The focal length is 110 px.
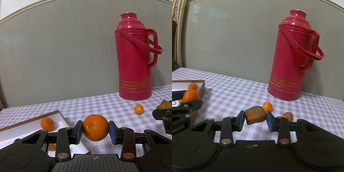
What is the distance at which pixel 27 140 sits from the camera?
0.249 feet

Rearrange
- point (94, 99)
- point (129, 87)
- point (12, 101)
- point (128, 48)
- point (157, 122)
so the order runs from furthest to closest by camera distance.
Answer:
1. point (12, 101)
2. point (94, 99)
3. point (129, 87)
4. point (128, 48)
5. point (157, 122)

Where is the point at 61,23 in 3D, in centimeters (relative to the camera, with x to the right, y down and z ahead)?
(-12.7, -30.7, 48.2)

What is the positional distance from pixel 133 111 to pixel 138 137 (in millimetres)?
288

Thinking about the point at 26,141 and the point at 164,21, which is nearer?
the point at 26,141

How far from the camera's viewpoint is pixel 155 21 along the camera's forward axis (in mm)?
457

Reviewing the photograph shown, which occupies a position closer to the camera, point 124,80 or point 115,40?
point 124,80

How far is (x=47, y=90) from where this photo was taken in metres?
0.571

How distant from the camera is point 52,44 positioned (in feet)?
1.673

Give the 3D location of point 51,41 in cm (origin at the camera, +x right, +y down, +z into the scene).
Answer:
(-17.3, -22.3, 50.5)

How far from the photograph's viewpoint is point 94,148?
22.7 centimetres

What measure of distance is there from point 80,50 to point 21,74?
352 mm

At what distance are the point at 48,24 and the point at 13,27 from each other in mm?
229

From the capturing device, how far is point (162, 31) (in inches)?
18.52

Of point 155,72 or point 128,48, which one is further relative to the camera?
point 155,72

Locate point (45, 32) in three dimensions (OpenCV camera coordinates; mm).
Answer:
(-205, -272, 493)

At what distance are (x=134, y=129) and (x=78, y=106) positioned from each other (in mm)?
253

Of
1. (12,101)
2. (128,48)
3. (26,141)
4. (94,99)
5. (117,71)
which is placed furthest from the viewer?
(12,101)

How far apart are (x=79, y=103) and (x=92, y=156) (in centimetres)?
42.2

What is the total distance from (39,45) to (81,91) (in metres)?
0.327

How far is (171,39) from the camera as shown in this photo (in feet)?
1.565

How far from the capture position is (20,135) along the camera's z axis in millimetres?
289

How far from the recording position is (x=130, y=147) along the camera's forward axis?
0.064 metres
